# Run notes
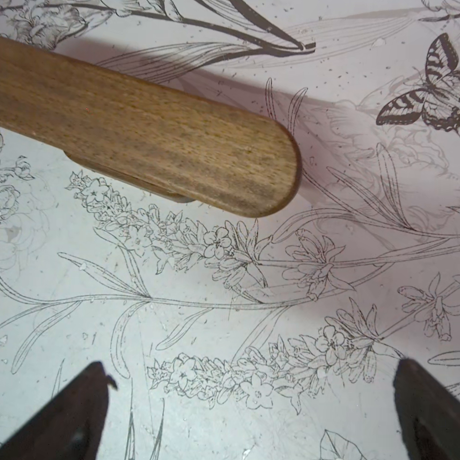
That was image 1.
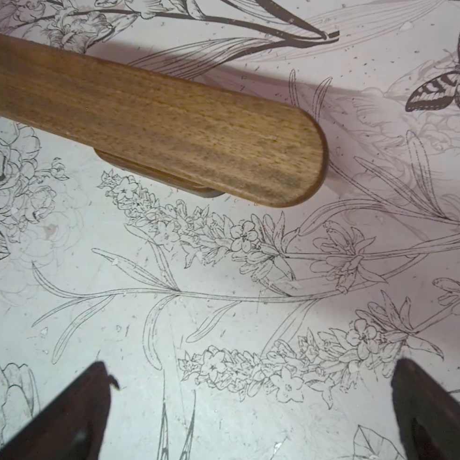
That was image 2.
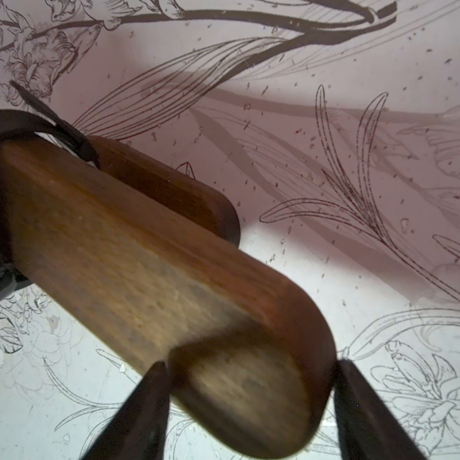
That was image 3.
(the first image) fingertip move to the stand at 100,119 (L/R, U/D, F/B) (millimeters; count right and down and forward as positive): (-84, -48, 111)
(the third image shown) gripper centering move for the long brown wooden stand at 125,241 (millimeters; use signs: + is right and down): (-38, -35)
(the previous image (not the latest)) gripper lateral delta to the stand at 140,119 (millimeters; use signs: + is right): -63
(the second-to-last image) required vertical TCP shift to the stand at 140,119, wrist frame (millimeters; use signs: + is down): -47
